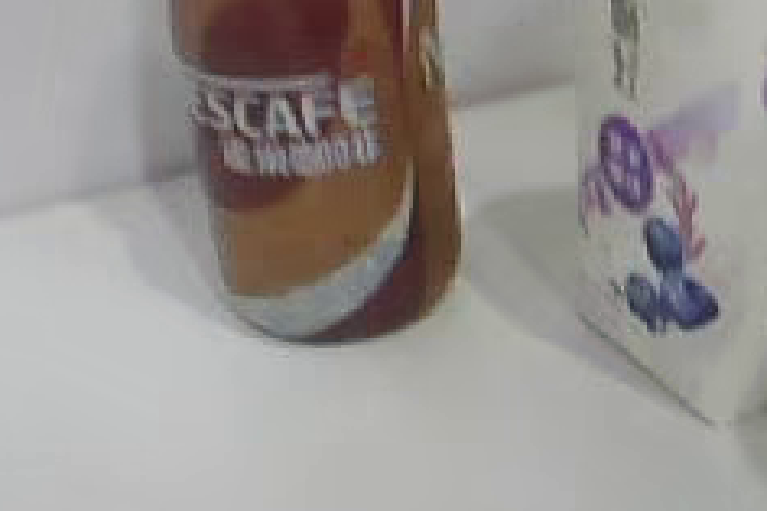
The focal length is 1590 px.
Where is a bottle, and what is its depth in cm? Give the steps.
Pixel: (307, 4)
Edge pixels: (173, 36), (438, 7)
Apparent size = √((438 - 173)² + (36 - 7)²) = 267 px
Actual size ≈ 5.4 cm
Distance = focal length × actual size / apparent size = 1590 × 5.4 / 267 = 32.2 cm
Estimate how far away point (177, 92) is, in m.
0.415
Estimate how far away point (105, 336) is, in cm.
36.5
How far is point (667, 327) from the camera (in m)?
0.317
